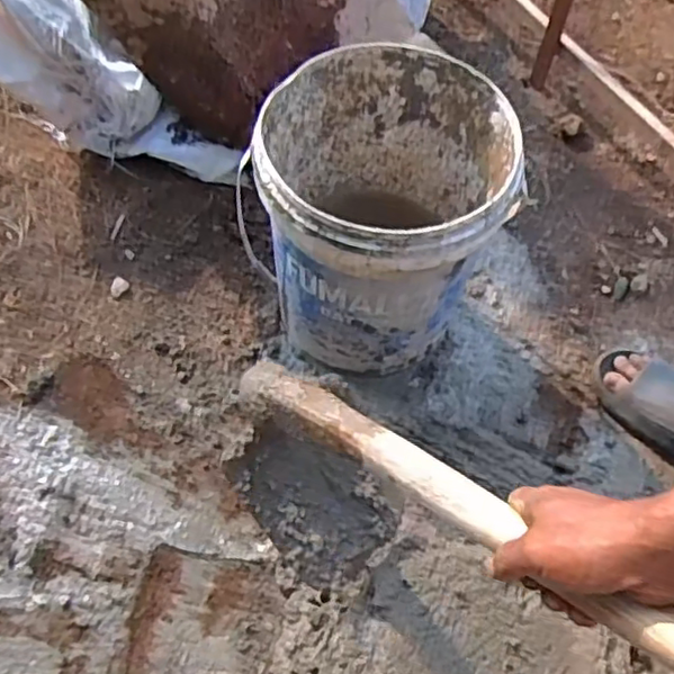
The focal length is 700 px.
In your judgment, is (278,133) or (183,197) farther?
(183,197)

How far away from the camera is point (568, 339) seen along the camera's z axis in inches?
41.91

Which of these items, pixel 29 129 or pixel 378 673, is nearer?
pixel 378 673

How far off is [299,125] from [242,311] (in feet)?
0.976

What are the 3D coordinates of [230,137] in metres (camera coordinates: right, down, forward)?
(-0.165, -0.307, 1.081)

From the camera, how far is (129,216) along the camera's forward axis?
1118 millimetres

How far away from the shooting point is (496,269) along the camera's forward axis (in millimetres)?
1121

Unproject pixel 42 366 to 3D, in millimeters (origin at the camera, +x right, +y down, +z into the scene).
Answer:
(-416, 41, 980)

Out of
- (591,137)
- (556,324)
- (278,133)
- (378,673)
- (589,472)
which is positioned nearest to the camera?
(378,673)

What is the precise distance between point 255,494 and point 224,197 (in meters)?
0.582

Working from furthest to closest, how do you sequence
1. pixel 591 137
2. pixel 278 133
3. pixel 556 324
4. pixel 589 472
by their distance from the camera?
pixel 591 137
pixel 556 324
pixel 589 472
pixel 278 133

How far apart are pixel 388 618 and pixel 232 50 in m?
0.774

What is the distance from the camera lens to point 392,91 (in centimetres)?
90.1

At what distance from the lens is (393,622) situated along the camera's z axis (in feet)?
2.486

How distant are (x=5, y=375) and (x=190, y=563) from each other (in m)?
0.376

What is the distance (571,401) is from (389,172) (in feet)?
1.366

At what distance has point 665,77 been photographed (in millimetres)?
1342

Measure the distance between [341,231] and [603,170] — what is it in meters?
0.717

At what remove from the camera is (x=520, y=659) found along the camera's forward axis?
2.503 feet

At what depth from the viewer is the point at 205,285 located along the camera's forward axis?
3.529ft

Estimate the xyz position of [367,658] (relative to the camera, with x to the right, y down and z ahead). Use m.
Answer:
(0.032, 0.344, 0.746)

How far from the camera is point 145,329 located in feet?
3.358

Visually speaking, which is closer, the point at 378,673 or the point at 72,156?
the point at 378,673
